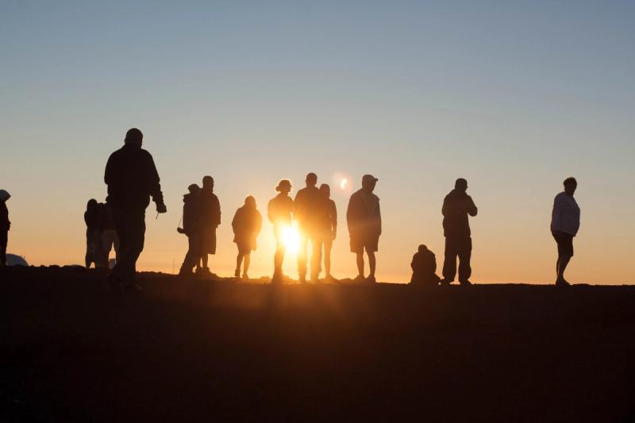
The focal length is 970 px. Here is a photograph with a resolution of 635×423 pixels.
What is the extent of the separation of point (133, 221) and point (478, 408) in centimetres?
648

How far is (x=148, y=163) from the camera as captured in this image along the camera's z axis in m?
14.5

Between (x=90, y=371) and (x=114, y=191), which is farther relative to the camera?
(x=114, y=191)

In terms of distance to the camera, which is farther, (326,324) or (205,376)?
(326,324)

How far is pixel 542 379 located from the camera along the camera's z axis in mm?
10594

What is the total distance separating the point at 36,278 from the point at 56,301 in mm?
2975

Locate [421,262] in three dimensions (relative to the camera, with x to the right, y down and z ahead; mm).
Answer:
(2194, 1076, 20469)

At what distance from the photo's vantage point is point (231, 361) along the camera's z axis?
1085 centimetres

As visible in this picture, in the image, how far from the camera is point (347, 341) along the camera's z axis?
464 inches

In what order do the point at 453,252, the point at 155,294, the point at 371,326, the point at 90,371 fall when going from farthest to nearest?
1. the point at 453,252
2. the point at 155,294
3. the point at 371,326
4. the point at 90,371

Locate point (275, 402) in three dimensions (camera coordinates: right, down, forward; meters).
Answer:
(-0.43, 1.96, 9.89)

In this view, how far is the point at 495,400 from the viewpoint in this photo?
10.1m

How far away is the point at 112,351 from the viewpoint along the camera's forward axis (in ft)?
36.0

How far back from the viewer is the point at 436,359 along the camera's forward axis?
11.1m

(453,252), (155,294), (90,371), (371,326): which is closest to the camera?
(90,371)

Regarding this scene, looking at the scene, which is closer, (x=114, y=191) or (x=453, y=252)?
(x=114, y=191)

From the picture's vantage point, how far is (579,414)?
32.3ft

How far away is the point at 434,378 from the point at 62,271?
1069cm

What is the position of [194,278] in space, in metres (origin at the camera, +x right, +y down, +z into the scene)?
(-2.34, 1.29, 18.44)

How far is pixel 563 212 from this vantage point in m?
18.0

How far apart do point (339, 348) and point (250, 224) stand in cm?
1085

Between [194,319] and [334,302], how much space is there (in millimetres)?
2499

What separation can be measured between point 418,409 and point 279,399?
56.5 inches
